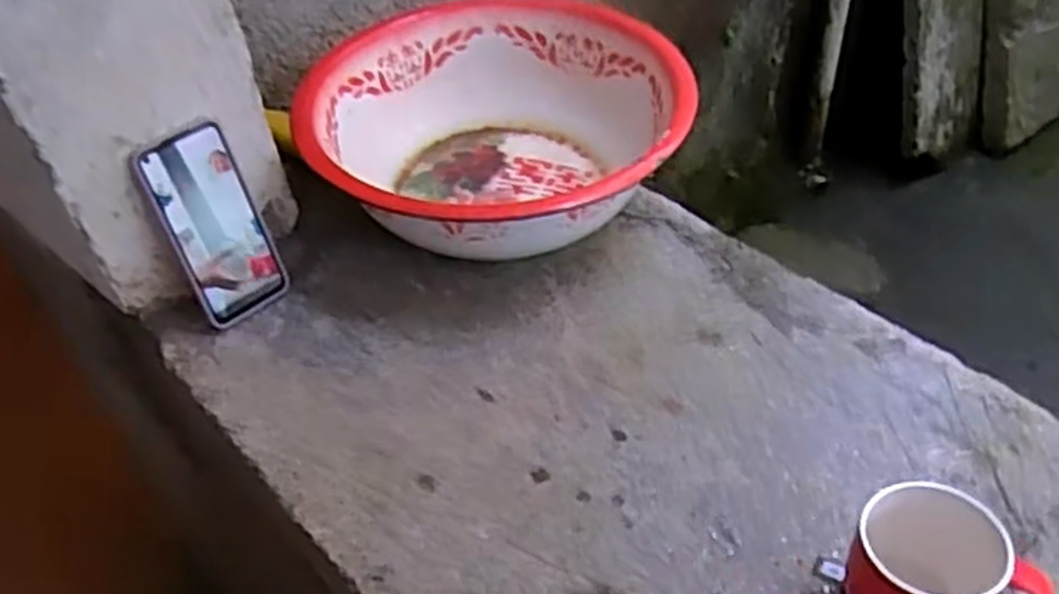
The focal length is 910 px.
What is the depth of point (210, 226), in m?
0.741
